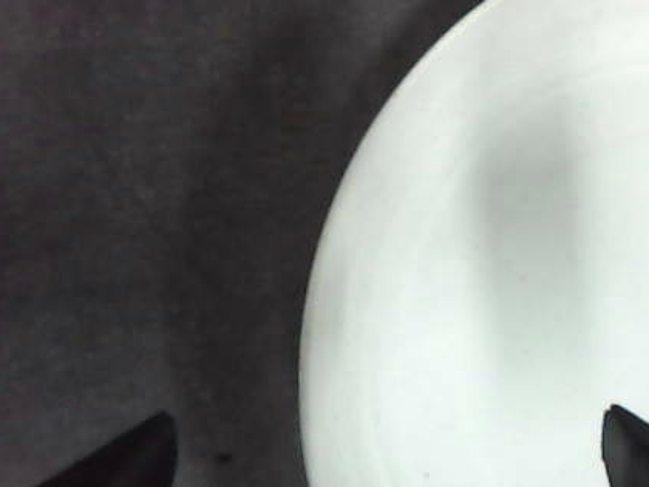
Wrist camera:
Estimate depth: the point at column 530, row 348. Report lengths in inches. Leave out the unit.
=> 7
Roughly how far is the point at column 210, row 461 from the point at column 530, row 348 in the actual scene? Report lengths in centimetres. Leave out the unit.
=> 8
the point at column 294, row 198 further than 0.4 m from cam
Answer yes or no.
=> No.
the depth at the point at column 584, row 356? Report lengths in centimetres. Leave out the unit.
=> 18
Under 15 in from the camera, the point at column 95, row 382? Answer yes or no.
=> Yes.
